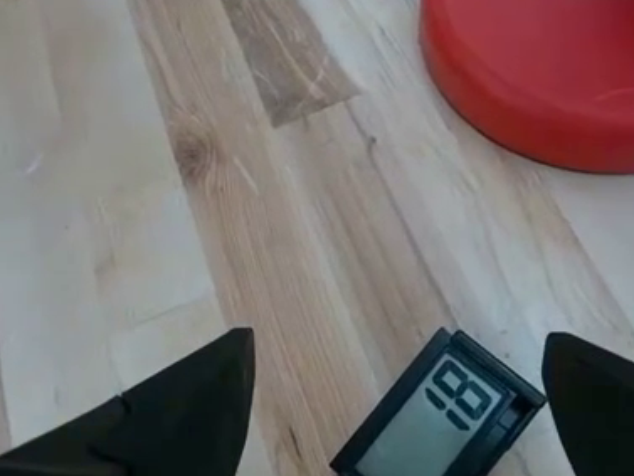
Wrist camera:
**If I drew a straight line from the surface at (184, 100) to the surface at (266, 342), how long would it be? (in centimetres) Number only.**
11.8

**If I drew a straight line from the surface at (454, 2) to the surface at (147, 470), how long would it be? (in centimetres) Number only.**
20.3

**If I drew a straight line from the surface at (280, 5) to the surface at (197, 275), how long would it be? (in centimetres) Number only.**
13.5

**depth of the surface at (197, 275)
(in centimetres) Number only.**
21.4

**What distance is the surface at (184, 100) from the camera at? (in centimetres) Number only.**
25.0

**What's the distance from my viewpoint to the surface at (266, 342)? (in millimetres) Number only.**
199

